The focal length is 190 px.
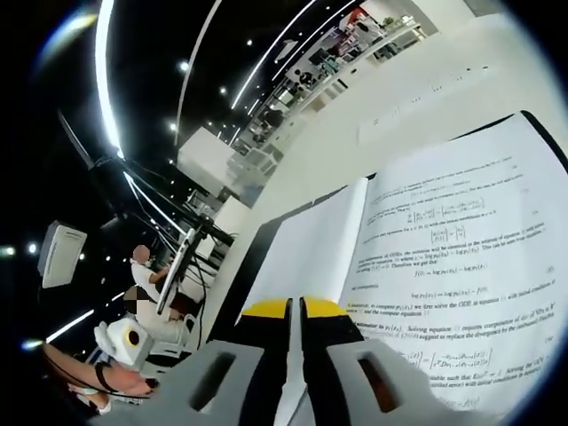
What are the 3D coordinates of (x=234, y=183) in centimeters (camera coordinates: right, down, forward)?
(-128.6, -77.2, 412.2)

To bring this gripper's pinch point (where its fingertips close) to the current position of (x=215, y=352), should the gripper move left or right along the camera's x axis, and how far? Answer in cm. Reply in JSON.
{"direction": "left", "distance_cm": 3.1}

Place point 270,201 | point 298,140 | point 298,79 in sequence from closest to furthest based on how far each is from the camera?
point 270,201 < point 298,140 < point 298,79

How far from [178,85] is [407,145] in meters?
3.778

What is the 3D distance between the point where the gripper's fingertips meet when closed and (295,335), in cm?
3.5

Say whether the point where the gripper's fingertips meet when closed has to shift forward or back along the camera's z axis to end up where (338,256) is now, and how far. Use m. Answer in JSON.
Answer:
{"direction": "forward", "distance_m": 0.025}

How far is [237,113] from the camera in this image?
4490 mm

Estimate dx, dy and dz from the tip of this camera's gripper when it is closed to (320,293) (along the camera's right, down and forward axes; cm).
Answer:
(2.0, 0.0, 1.6)

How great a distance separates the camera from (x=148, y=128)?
8.238 ft

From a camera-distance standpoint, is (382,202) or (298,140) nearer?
(382,202)

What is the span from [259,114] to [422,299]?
541.9 centimetres

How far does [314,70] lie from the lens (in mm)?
4093

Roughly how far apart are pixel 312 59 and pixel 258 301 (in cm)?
598.1

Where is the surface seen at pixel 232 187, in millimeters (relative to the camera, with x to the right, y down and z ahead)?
(-1336, -664, 4087)

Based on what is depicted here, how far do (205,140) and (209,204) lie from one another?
5.572 ft

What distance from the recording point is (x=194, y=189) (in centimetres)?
454.3

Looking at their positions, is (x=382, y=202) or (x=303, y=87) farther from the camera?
(x=303, y=87)

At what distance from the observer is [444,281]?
0.222 feet

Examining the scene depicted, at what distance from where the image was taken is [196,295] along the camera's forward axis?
5.254 feet

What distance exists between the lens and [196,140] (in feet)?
13.308

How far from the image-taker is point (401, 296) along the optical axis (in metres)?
0.084

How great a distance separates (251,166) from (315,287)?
3539 millimetres

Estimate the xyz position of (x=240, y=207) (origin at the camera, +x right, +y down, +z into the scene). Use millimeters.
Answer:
(-538, -105, 1974)

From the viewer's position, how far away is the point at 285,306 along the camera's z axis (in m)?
0.095

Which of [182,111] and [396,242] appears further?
[182,111]

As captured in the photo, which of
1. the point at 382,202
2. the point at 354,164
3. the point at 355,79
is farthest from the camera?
the point at 355,79

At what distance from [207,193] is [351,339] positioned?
5046 millimetres
